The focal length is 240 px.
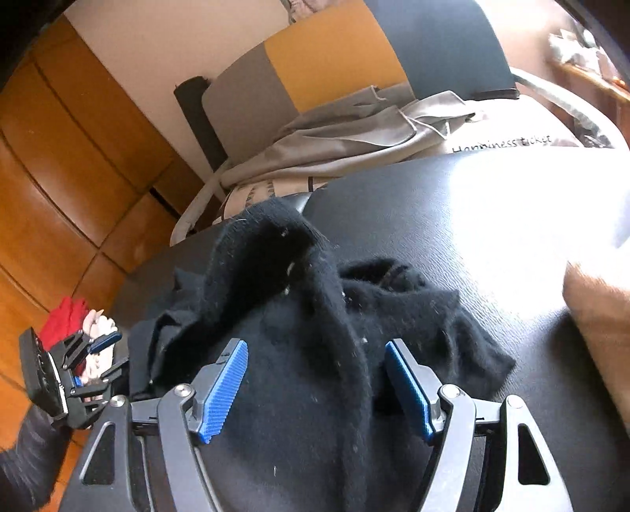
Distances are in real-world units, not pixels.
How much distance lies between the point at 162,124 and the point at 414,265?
152.4cm

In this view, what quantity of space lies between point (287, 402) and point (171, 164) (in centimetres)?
146.8

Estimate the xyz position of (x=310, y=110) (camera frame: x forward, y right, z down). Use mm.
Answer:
(634, -10, -506)

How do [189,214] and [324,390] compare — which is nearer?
[324,390]

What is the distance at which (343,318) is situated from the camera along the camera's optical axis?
13.2cm

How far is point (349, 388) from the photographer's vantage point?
0.115 metres

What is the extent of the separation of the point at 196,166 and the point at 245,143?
625mm

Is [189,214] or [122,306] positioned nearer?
[122,306]

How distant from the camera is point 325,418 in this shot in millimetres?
121

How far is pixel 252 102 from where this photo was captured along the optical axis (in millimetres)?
711

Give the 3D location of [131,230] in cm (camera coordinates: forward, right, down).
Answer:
(93.1, -89.1, -20.9)

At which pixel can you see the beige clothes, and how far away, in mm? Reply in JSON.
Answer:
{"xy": [347, 134], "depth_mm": 572}

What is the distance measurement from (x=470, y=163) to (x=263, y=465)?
1.142 ft

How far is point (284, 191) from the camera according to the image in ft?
2.006

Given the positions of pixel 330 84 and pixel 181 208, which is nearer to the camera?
pixel 330 84

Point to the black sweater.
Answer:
(299,315)

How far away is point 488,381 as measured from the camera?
0.099m

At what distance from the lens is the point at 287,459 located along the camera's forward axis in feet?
0.371

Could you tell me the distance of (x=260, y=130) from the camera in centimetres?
78.0
